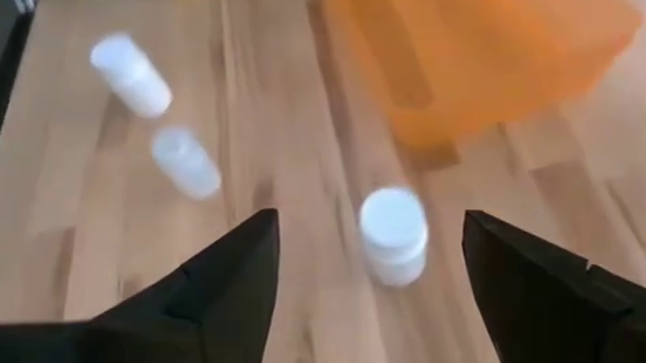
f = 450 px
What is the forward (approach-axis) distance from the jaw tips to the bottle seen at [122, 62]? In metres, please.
0.26 metres
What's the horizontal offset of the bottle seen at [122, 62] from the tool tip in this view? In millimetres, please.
left 181 millimetres
